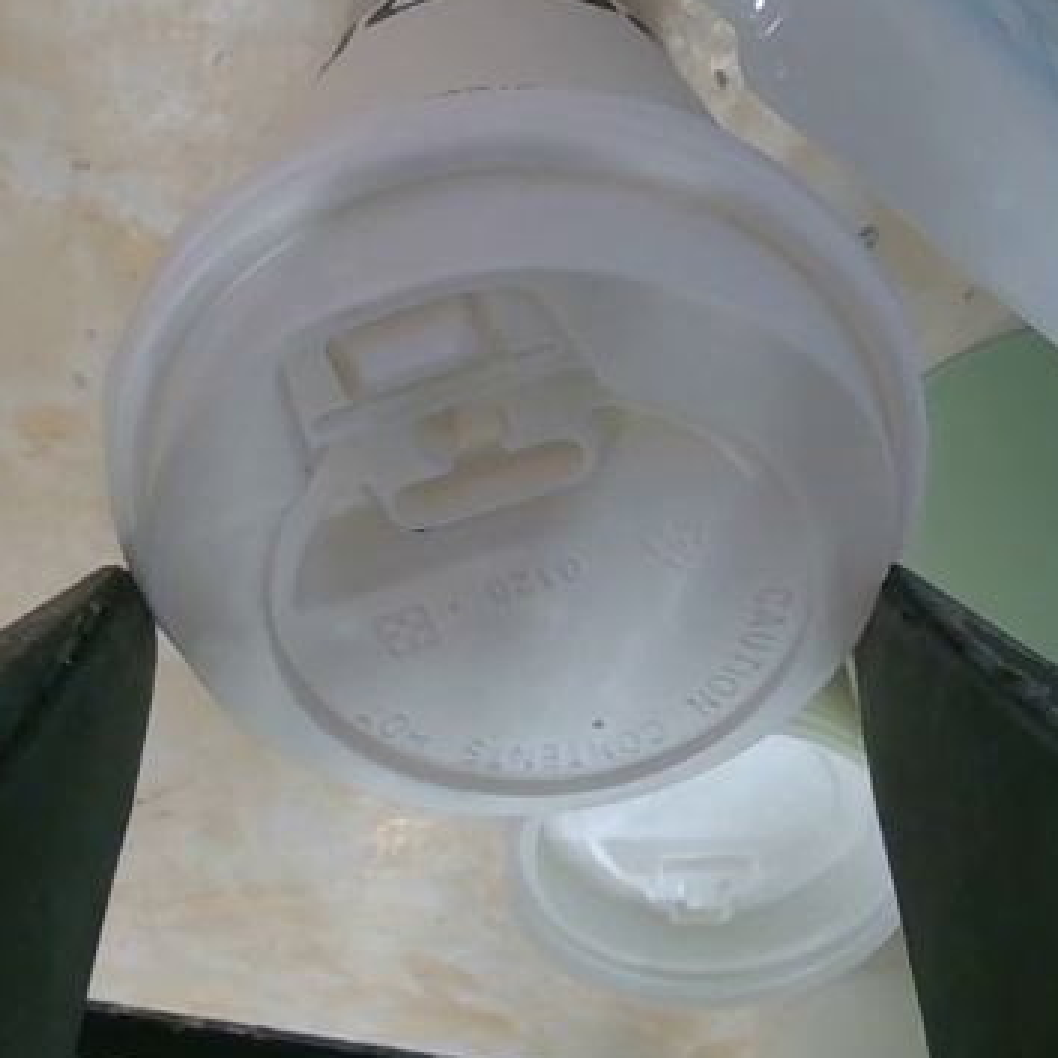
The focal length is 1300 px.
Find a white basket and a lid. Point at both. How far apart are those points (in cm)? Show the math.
White basket: at (987, 34), depth ≈ 12.0 cm
Lid: at (512, 398), depth ≈ 12.0 cm
Offset across the image ≈ 5.6 cm
Depth offset = 12.0 − 12.0 = 0.0 cm
Distance = √(offset across the image² + depth offset²) = √(5.6² + 0.0²) = 5.6 cm
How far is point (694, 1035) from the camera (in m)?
0.408
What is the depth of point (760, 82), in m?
0.120
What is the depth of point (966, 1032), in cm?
11.3
